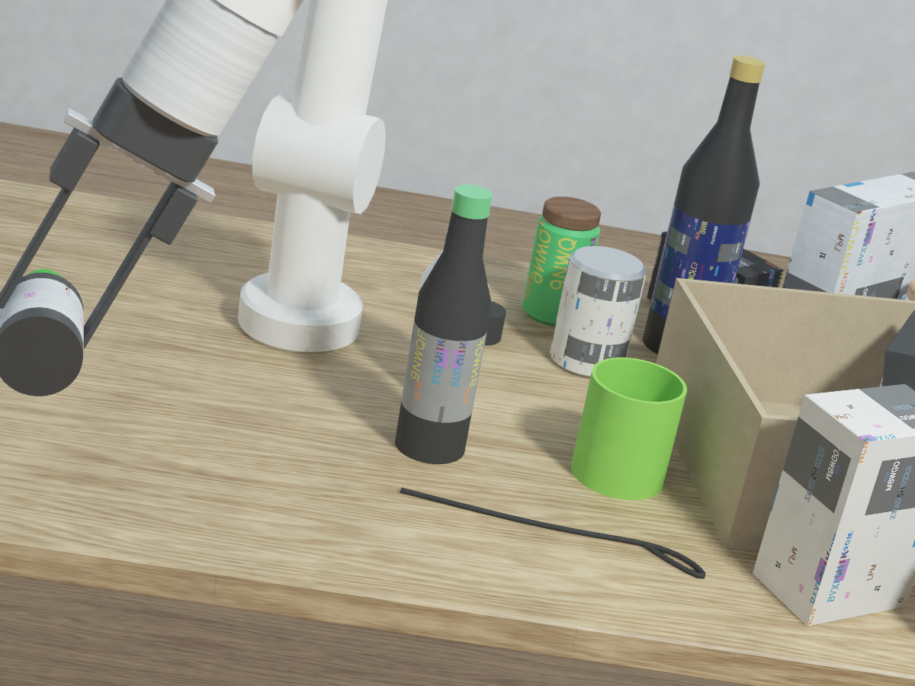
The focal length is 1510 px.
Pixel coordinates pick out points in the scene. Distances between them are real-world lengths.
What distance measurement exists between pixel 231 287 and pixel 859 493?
0.682 metres

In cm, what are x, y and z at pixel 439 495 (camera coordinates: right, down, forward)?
(-1.4, 12.2, 121.4)

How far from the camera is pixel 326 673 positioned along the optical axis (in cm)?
193.8

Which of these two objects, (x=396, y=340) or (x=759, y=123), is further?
(x=759, y=123)

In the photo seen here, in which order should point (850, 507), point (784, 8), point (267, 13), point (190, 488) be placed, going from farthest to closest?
point (784, 8), point (190, 488), point (850, 507), point (267, 13)

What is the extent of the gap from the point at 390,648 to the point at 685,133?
1.812 m

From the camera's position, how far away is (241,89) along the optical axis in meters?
0.861

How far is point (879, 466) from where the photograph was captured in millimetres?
1080

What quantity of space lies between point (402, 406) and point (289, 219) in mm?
225

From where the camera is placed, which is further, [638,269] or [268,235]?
[268,235]

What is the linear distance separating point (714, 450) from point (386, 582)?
319 mm

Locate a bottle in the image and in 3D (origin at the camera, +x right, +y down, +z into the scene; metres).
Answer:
(41, 334), at (-0.233, -0.004, 0.849)

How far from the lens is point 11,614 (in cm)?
194.4

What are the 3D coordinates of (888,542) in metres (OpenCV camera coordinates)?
(0.320, 0.148, 1.125)

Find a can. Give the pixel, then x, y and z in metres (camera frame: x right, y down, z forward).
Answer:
[596, 308], at (0.130, -0.032, 1.412)

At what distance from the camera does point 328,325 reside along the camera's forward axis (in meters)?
1.391

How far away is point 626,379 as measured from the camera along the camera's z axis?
1291mm

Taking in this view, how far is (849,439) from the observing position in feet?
3.522

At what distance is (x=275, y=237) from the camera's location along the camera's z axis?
4.562ft
